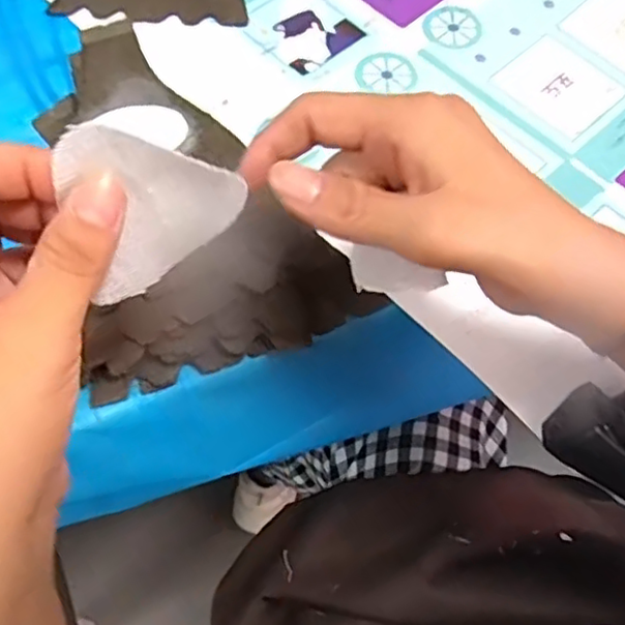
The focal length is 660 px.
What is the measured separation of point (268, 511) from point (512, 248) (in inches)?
31.68

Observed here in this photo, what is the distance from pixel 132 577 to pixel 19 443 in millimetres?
926

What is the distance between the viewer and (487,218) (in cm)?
22.3

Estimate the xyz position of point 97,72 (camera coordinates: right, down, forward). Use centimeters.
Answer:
(-10.4, -11.6, 33.3)

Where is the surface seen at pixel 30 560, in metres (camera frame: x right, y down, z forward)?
(-0.086, 0.076, 0.202)

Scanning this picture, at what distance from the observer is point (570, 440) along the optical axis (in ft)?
0.907

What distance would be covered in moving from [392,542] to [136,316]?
0.250 metres

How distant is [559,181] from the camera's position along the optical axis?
397mm

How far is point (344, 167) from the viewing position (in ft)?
0.847

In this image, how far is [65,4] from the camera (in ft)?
1.497

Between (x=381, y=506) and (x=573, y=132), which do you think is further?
(x=381, y=506)

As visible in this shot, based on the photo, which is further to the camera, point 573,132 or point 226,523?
point 226,523

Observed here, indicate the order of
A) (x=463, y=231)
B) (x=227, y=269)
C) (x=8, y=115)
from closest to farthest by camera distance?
(x=463, y=231) → (x=227, y=269) → (x=8, y=115)

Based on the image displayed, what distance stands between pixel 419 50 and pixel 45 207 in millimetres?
305

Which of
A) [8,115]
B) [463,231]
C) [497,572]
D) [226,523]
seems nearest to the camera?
[463,231]

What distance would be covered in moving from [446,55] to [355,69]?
0.062 meters

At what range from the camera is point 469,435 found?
0.484 meters

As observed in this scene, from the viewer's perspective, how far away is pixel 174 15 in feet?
1.497

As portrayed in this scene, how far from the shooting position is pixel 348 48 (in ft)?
1.461

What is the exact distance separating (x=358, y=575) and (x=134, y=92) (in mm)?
331

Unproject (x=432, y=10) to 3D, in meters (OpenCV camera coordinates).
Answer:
(0.083, -0.206, 0.464)

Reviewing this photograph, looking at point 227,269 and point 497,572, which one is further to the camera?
point 497,572

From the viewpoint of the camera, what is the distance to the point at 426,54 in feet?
1.452
